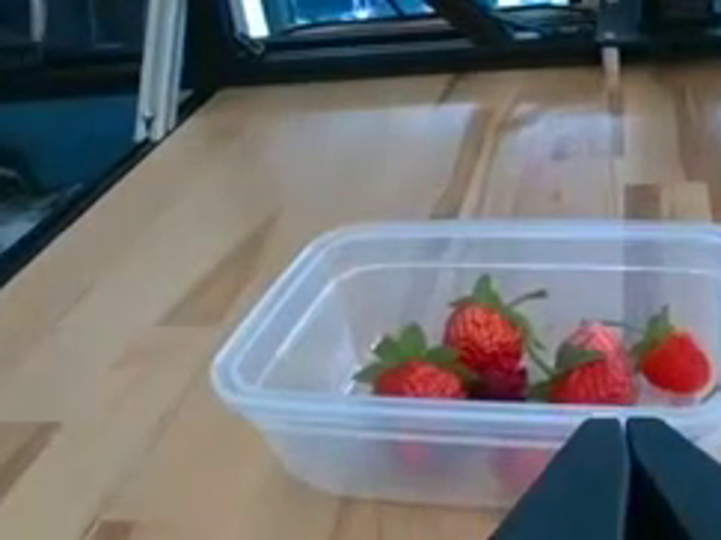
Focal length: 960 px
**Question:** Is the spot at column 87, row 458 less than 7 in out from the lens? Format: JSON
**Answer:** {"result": false}

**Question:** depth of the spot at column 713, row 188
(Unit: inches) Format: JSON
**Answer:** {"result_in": 20.0}

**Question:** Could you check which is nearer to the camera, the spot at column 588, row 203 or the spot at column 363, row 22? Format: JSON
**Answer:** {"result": "spot at column 588, row 203"}

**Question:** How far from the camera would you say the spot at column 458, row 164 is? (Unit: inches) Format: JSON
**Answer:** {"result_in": 23.2}

